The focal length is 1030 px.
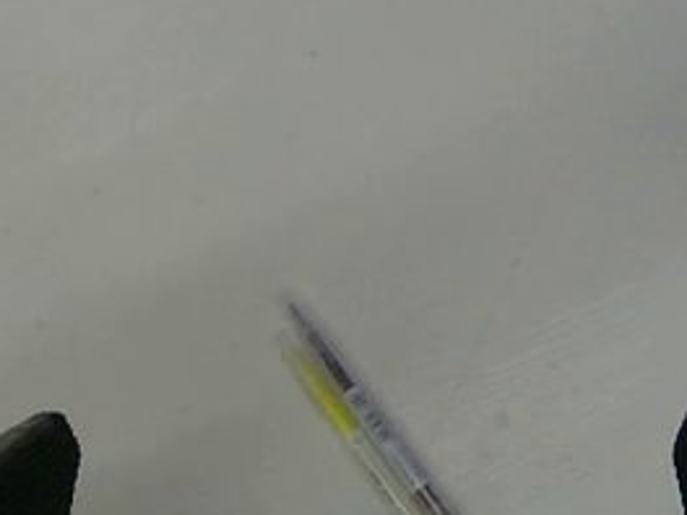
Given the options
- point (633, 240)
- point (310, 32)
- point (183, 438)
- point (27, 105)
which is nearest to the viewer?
point (633, 240)

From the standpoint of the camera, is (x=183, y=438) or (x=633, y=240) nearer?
(x=633, y=240)

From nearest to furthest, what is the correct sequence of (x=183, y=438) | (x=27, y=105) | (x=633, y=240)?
(x=633, y=240), (x=183, y=438), (x=27, y=105)

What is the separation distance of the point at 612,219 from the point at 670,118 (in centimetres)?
4.8

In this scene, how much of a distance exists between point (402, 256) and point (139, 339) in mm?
119

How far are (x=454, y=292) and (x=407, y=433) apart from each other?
59 mm

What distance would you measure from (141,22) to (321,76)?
0.310 ft

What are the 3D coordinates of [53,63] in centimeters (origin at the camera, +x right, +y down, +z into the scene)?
(-13.6, -9.1, 49.0)

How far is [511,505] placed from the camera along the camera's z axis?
38.6cm

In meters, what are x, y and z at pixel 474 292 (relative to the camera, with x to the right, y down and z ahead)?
(0.053, 0.014, 0.410)

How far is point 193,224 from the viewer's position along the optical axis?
45.0cm

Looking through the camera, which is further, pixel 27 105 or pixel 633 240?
pixel 27 105

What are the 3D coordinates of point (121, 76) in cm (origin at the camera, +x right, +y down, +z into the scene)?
(-10.2, -8.3, 47.8)

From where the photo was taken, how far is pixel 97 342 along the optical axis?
1.469ft

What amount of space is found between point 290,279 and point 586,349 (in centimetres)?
12.6

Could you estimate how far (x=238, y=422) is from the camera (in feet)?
1.385

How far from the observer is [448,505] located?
0.392 metres

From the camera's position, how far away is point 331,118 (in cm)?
44.5

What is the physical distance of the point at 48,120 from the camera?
483 mm

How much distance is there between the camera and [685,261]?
39.2 centimetres

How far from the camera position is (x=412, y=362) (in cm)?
41.0

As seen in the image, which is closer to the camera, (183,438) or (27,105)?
(183,438)

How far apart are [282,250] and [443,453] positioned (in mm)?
110
